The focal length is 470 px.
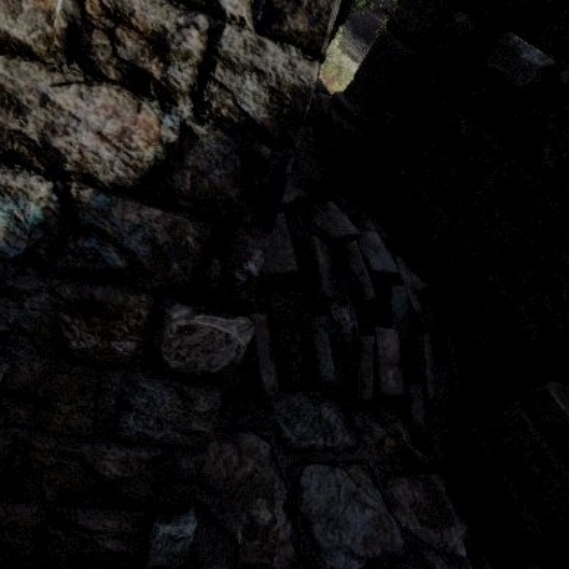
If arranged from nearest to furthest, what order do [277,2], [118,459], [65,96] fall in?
[65,96] → [277,2] → [118,459]

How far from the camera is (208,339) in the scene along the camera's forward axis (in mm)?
1862

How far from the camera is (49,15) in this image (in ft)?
4.72

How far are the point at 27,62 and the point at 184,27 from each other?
0.52 meters

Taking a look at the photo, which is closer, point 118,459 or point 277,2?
point 277,2

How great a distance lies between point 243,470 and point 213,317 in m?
1.95

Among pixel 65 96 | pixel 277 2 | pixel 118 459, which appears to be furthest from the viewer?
pixel 118 459

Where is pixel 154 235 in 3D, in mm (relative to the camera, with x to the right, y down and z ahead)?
(-489, -177, 1722)

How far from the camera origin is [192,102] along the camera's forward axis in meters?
1.66

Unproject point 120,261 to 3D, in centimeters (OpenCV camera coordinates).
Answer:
(-61, -8, 170)

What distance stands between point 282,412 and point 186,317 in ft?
7.94

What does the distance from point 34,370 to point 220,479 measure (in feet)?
6.25

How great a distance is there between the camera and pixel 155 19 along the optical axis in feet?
5.14

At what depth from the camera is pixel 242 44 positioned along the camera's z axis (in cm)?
168

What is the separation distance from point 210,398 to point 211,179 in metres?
0.90

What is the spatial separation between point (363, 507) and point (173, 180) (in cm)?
312

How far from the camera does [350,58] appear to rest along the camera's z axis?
70.9 ft

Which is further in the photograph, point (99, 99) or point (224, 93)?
point (224, 93)

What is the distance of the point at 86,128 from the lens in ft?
5.14

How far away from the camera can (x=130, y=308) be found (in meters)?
1.75

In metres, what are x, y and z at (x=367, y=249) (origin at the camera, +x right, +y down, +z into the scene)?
(0.92, -0.37, 5.54)

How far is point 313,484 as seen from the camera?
3.61 m

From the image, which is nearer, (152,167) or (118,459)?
(152,167)
